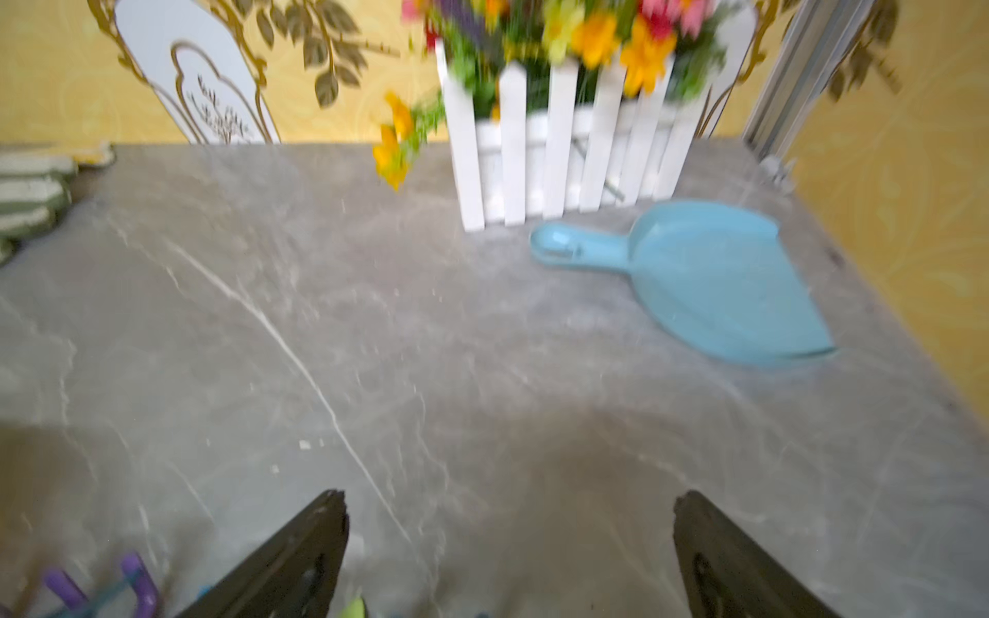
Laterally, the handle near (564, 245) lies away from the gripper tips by 42mm to the right.
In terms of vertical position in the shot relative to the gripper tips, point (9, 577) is further down.
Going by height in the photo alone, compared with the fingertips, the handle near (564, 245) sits higher.
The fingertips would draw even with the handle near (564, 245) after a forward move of 184mm.
